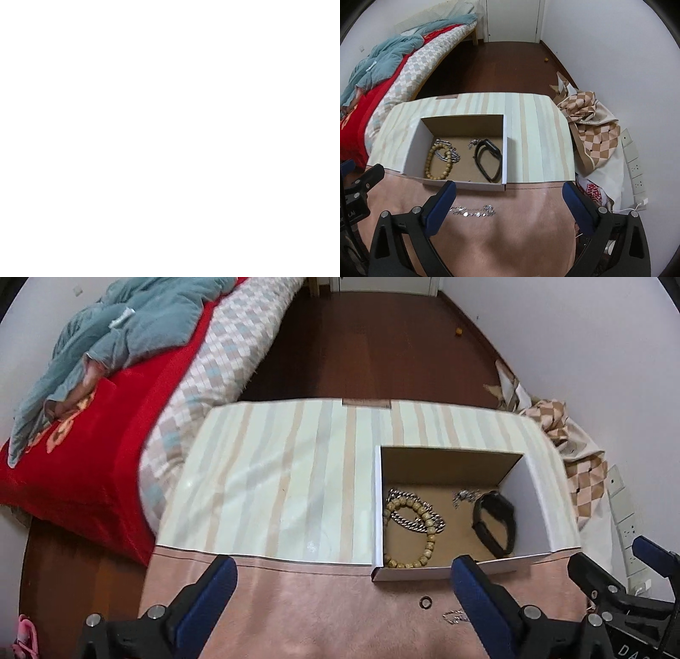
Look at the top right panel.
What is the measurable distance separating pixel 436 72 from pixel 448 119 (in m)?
1.440

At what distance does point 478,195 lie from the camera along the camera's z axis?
0.217 metres

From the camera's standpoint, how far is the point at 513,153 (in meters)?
0.258

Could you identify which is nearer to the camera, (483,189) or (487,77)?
(483,189)

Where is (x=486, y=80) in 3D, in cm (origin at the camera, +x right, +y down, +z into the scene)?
(-20.7, -57.0, 106.6)

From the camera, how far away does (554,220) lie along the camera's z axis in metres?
0.197

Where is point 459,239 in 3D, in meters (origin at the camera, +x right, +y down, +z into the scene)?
(-0.088, 0.167, 0.175)

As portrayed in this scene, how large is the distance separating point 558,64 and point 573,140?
1152mm

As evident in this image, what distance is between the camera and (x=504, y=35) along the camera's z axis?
1557 mm

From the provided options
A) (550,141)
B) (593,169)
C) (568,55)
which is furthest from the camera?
(568,55)

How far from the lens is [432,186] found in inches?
8.58

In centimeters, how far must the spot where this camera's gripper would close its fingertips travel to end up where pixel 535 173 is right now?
12.1

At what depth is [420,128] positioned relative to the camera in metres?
0.214

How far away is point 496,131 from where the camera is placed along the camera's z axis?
0.836ft

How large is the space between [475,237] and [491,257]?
0.152 feet

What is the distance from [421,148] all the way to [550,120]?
289 millimetres

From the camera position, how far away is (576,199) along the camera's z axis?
7.8cm

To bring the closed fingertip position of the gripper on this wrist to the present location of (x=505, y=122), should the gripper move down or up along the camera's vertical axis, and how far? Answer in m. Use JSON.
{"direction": "up", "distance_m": 0.072}

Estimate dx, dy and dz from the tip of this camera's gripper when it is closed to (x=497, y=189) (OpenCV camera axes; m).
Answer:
(-0.019, 0.032, 0.067)

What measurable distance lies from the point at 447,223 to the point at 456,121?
0.627ft

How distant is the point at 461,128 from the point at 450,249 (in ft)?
0.777

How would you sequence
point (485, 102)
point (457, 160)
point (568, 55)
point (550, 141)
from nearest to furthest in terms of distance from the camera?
point (457, 160) < point (550, 141) < point (485, 102) < point (568, 55)

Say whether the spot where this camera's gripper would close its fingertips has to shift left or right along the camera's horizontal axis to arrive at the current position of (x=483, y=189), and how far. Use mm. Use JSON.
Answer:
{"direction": "left", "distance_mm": 42}

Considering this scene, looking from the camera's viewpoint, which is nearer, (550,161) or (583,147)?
(550,161)

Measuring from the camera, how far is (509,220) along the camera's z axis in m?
0.198

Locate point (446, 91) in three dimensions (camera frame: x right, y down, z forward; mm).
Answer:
(-563, -469, 1000)
